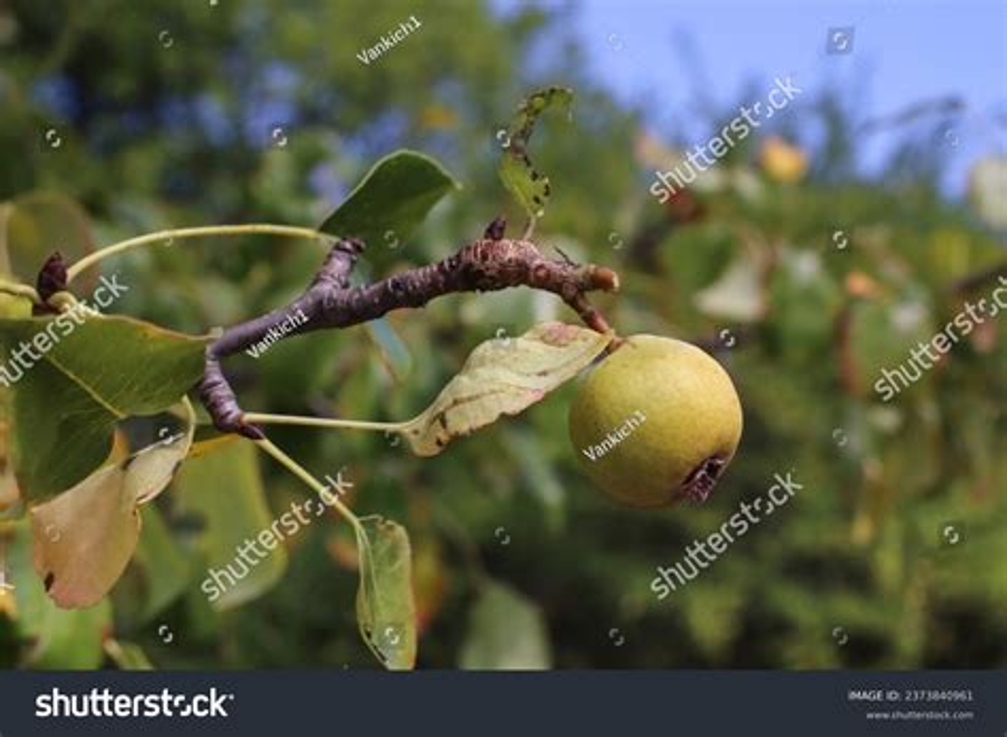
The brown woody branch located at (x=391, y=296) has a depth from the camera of 479 mm.
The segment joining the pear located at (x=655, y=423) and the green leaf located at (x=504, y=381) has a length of 32 mm.
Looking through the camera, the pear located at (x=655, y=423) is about 463 mm away.
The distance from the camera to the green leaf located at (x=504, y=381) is 463 mm.
